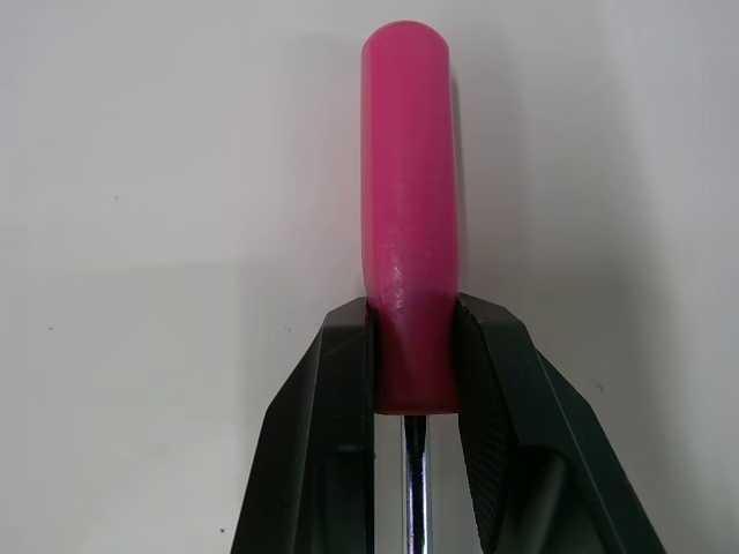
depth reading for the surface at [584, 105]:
121 millimetres.
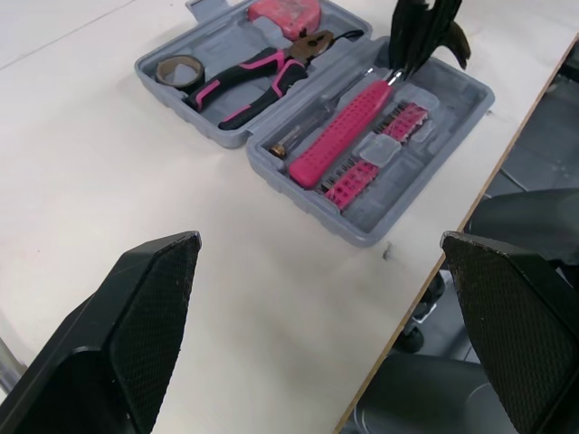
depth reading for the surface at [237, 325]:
214 millimetres.
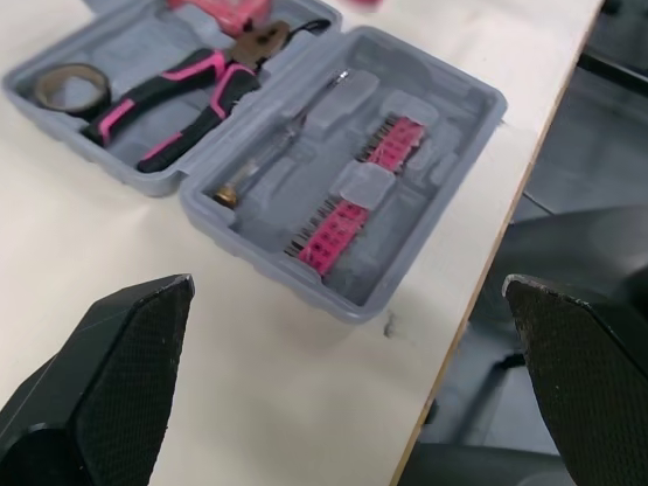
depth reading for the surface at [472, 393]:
936 millimetres.
